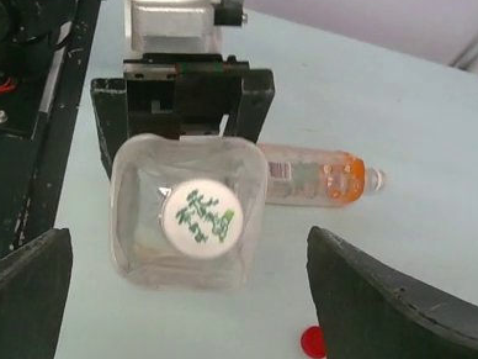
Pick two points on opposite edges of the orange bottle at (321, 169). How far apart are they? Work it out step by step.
Real size ≈ 6.7 cm
Edges: (319, 205), (323, 150)
Size in the image = √((323 - 319)² + (205 - 150)²) = 55 px
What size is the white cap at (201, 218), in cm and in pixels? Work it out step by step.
Real size ≈ 3.0 cm
Edges: (160, 218), (243, 218)
Size in the image = 243 - 160 = 83 px
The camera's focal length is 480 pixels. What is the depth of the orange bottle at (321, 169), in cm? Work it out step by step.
Distance = focal length · real size / size in the image = 480 · 6.7 / 55 = 58.5 cm
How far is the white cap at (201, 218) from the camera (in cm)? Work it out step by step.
Distance = focal length · real size / size in the image = 480 · 3.0 / 83 = 17.3 cm
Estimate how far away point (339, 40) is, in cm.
83.7
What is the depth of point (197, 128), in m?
0.367
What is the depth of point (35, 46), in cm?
53.3
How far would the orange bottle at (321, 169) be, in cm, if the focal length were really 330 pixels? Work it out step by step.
Distance = focal length · real size / size in the image = 330 · 6.7 / 55 = 40.2 cm
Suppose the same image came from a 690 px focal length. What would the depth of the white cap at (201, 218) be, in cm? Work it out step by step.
Distance = focal length · real size / size in the image = 690 · 3.0 / 83 = 24.9 cm
